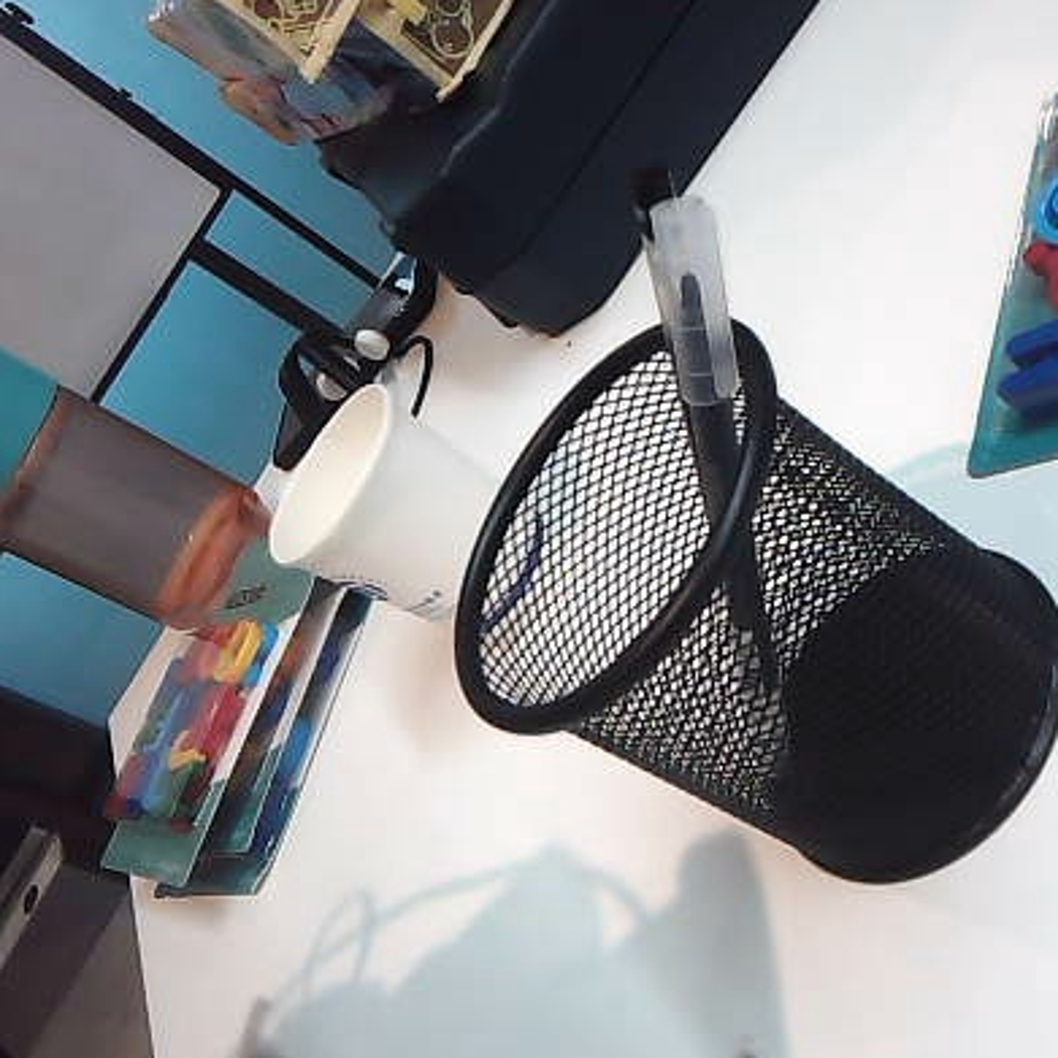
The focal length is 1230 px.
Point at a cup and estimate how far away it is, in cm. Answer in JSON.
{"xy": [382, 507], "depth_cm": 40.3}
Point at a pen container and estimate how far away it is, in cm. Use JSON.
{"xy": [810, 656], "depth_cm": 23.0}
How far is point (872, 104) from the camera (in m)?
0.435
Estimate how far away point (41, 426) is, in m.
0.689
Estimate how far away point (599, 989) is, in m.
0.327
